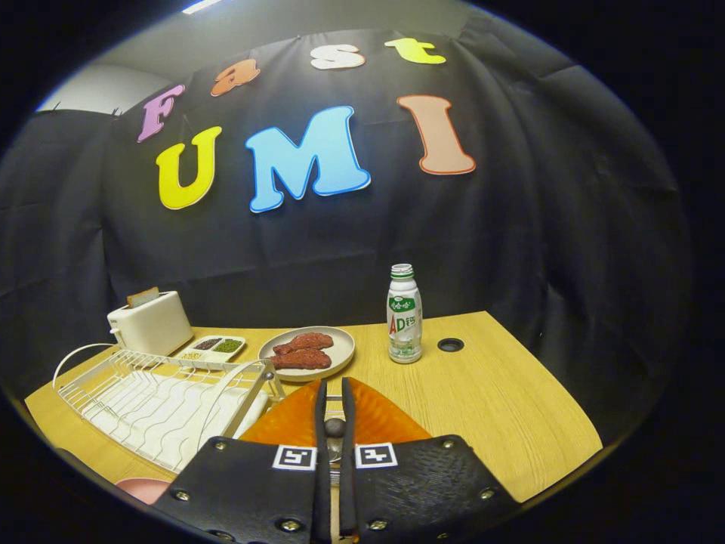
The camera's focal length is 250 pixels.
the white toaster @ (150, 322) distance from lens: 16 inches
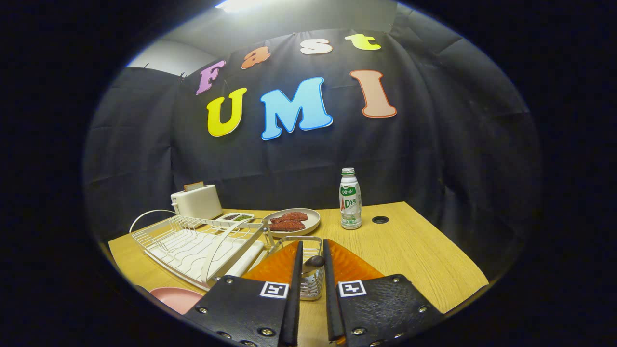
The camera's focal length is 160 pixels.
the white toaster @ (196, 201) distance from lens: 20 inches
